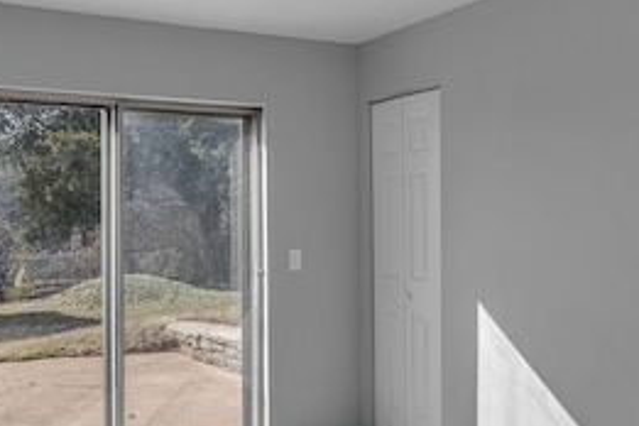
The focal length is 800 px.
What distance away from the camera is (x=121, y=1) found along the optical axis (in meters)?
3.83

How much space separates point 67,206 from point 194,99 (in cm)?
93

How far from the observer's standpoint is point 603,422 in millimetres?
3478

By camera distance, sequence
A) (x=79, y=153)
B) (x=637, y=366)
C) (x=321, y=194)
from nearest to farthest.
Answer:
1. (x=637, y=366)
2. (x=79, y=153)
3. (x=321, y=194)

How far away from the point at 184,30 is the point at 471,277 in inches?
79.8

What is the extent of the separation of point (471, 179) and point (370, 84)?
40.8 inches

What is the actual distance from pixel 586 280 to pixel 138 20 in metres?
2.55

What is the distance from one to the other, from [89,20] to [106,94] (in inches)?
15.2

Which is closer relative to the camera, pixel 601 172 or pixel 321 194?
pixel 601 172

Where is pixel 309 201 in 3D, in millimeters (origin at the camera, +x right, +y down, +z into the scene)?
(-78, -64, 4790)

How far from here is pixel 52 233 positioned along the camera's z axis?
398 cm

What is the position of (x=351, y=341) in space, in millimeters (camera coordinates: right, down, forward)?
(175, 795, 4961)

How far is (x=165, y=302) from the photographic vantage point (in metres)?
4.38

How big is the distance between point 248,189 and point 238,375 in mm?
1103

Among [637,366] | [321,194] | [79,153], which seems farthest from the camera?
[321,194]

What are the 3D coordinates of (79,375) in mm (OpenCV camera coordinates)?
(-1288, 870, 4105)

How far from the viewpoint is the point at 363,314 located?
16.3 ft

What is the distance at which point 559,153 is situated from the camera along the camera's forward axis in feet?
12.1

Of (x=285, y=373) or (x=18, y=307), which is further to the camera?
(x=285, y=373)

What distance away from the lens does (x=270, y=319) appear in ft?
15.2

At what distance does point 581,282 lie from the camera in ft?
11.7

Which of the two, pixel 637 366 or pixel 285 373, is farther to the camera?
pixel 285 373

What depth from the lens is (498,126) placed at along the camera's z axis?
13.2ft
